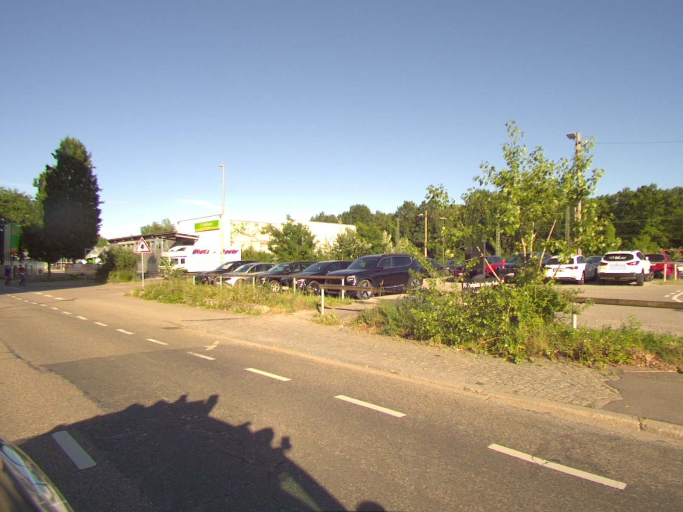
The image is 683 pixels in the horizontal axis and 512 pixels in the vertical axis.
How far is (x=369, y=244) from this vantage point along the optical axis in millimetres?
42204

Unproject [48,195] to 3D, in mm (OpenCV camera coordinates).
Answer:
(-30166, -6087, 45448)

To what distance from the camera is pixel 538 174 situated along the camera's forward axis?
7.14 m

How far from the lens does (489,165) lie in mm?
7774

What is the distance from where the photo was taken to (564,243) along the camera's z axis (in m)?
6.50

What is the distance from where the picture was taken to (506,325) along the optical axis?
7.29 m

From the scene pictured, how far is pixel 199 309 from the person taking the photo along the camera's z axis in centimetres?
1552

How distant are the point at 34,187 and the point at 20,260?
1537cm

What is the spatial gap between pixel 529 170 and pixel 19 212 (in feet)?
241

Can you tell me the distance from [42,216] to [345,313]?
183 ft

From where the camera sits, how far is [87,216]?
152 ft

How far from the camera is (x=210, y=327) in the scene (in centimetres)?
1209

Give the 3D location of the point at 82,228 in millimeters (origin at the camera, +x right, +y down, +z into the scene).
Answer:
(-26975, -2853, 45827)

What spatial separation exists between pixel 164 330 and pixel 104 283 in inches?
1365

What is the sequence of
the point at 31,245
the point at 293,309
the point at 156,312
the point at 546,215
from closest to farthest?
the point at 546,215 → the point at 293,309 → the point at 156,312 → the point at 31,245

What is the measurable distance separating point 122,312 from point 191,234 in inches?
1938

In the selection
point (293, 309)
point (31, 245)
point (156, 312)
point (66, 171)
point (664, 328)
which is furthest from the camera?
point (31, 245)

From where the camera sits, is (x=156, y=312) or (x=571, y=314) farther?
(x=156, y=312)

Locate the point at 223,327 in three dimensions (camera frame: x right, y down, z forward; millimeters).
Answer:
(-3279, 1940, 12090)

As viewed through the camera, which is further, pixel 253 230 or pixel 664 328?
pixel 253 230

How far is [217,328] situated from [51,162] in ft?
144

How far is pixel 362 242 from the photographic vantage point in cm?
4281

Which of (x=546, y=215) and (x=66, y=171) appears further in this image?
(x=66, y=171)
